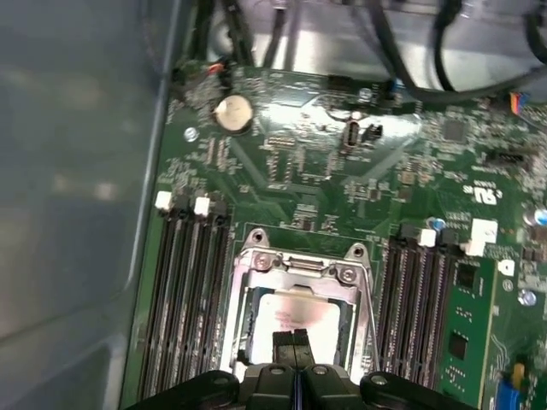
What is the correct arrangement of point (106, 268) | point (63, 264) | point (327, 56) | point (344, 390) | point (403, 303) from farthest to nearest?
point (327, 56) > point (403, 303) > point (106, 268) > point (63, 264) > point (344, 390)

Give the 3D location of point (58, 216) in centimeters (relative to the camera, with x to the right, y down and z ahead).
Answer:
(-7.6, 0.3, 12.0)

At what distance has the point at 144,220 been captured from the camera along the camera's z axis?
188 millimetres

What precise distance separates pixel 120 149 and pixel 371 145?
0.130 metres

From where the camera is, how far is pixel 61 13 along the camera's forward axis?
0.106 m

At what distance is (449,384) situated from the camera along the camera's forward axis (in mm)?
167

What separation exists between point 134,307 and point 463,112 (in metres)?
0.215

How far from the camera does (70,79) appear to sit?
11.5cm

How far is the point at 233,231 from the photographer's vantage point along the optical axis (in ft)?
0.621

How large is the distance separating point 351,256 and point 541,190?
11.0cm

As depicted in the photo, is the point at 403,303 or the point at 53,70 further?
the point at 403,303

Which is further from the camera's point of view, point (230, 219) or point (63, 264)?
point (230, 219)

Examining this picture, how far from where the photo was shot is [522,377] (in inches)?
6.61

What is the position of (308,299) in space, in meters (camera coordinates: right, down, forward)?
(0.019, 0.048, 0.179)

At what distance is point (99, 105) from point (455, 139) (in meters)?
0.179

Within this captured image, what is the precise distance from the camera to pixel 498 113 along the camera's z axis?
0.187 meters

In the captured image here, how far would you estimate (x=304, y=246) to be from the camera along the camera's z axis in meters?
0.187

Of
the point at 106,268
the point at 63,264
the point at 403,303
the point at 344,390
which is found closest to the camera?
the point at 344,390

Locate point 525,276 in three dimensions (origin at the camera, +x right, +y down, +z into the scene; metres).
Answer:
(0.137, 0.037, 0.182)

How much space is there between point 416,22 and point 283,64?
8.5 cm

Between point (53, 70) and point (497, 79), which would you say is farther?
point (497, 79)

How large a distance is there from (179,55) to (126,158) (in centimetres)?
8.0

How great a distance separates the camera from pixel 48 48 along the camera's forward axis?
10.2 centimetres
